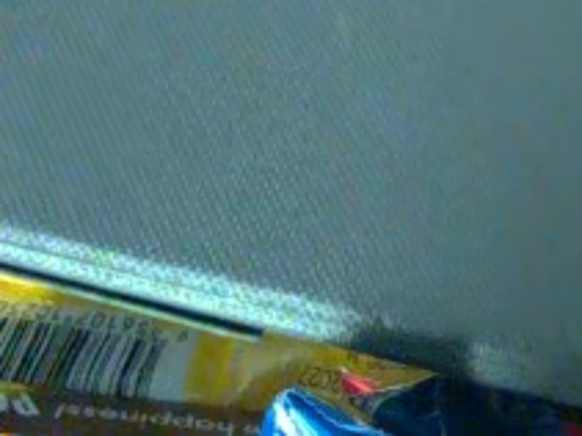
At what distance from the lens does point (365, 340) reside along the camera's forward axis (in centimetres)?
10.2

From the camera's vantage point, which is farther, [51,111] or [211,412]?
[211,412]

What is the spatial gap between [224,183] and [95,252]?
0.02 m

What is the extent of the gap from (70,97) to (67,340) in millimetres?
59

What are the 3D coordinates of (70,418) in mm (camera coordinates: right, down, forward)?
(-32, 30, 142)

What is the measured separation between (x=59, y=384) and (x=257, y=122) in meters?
0.07

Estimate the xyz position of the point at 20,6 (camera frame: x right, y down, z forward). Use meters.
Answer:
(-0.033, -0.027, 0.123)

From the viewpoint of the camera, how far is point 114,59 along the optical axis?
4.65 inches

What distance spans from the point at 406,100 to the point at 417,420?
39 millimetres

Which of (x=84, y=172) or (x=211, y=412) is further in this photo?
(x=211, y=412)

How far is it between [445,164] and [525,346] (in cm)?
2.4

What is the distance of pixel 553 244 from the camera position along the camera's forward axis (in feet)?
0.33

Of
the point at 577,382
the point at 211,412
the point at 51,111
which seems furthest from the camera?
the point at 211,412

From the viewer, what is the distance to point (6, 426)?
0.14 m

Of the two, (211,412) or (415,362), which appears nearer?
(415,362)

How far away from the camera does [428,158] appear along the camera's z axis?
0.353 ft

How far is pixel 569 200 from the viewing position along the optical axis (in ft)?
0.34

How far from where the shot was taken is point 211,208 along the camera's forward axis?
109mm

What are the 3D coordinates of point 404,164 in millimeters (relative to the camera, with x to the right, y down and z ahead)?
(14, -6, 108)

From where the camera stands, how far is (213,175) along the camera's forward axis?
0.11m

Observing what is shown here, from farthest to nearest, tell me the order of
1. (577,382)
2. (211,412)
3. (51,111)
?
(211,412) > (51,111) > (577,382)

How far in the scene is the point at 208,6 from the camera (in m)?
0.12
